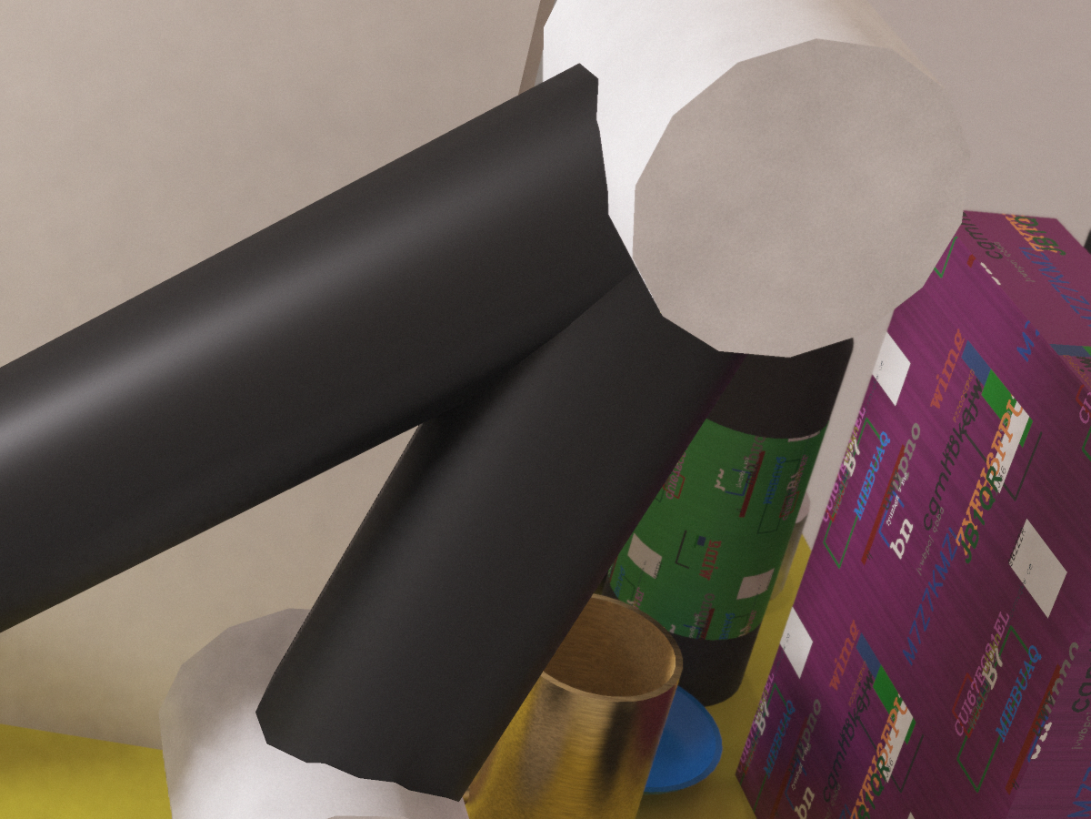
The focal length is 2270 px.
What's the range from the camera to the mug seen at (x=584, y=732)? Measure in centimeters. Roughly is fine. 87 centimetres
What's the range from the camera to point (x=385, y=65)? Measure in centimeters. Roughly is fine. 80 centimetres
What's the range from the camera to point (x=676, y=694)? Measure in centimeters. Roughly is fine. 104 centimetres
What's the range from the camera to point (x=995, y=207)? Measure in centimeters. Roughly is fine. 395 centimetres
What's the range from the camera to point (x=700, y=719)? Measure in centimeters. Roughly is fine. 103 centimetres
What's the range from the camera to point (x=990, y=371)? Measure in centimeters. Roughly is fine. 83 centimetres
